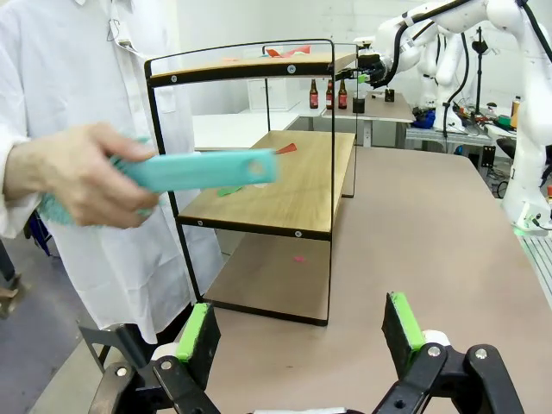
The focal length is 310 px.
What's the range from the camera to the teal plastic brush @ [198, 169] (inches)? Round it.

10 in

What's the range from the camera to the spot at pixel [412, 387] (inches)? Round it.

3 in

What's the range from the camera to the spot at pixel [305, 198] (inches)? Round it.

16 in

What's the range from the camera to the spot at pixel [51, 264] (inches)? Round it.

73 in

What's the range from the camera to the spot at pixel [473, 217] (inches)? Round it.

25 in

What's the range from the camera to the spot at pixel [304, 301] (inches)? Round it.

18 in

